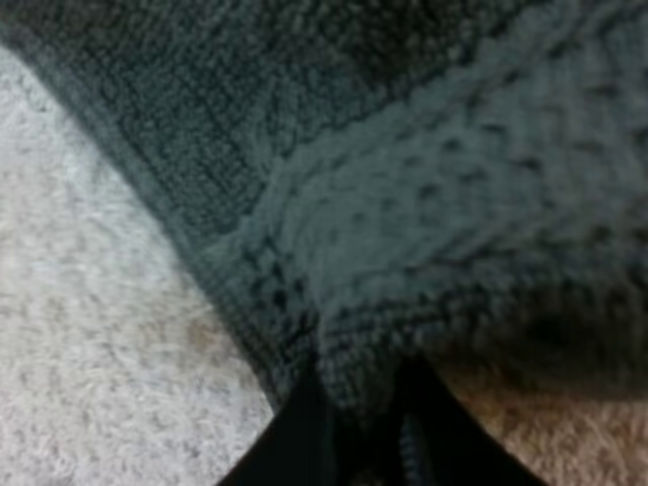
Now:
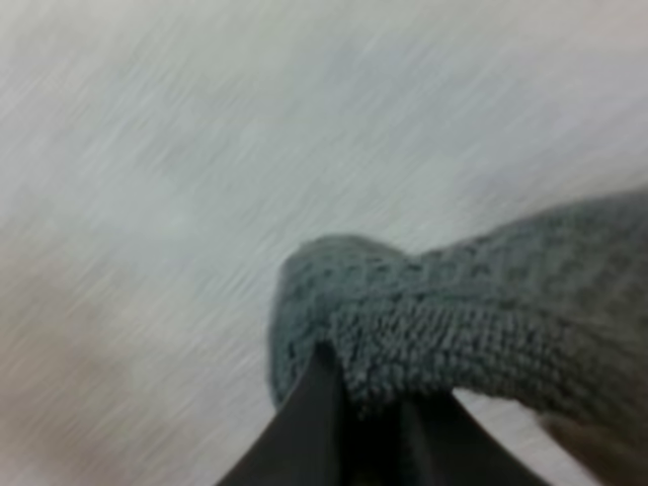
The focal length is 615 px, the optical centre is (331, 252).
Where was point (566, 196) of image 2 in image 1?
out of view
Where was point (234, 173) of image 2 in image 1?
out of view
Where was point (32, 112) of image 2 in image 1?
out of view
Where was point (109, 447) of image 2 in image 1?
out of view
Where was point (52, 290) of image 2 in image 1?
out of view
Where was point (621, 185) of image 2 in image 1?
out of view
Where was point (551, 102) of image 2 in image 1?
out of view
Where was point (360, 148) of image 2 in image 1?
out of view
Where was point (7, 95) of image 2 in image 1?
out of view
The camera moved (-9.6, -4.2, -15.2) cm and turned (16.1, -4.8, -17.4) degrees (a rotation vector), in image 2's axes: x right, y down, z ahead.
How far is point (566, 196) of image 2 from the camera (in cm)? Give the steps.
Match in image 1: out of view, so can't triangulate
Depth by eye ≈ 28.7 cm
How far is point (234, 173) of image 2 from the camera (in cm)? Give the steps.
Match in image 1: out of view, so can't triangulate
Depth by eye ≈ 37.1 cm
